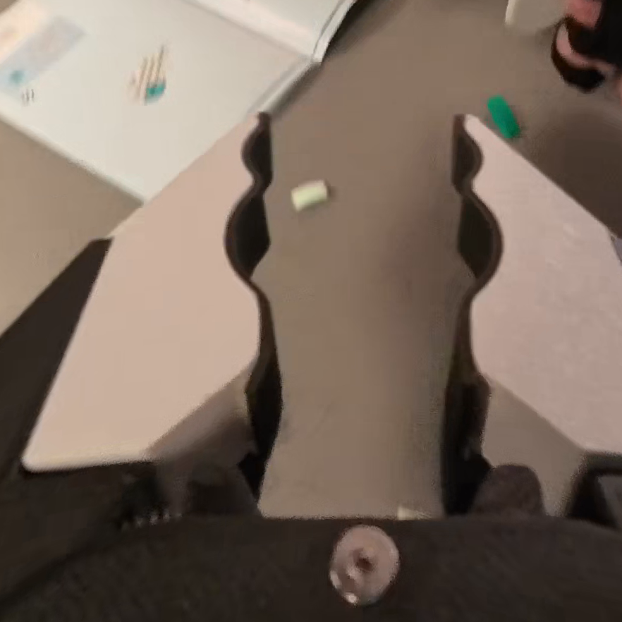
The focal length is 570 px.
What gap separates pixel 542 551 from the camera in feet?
0.183

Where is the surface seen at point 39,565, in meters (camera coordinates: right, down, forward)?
(-0.024, 0.022, 0.064)

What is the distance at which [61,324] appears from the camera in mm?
84

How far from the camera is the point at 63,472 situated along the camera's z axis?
0.070 m

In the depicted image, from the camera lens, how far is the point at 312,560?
0.057 m

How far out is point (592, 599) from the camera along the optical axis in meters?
0.053

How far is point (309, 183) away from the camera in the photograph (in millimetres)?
286

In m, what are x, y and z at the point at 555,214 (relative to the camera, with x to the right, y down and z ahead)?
(0.043, -0.018, 0.094)

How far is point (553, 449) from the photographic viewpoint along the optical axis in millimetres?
68

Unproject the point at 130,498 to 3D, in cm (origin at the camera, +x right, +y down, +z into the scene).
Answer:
(-1.8, 1.8, 6.8)

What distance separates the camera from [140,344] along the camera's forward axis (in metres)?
0.081

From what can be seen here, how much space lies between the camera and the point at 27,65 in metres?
0.315
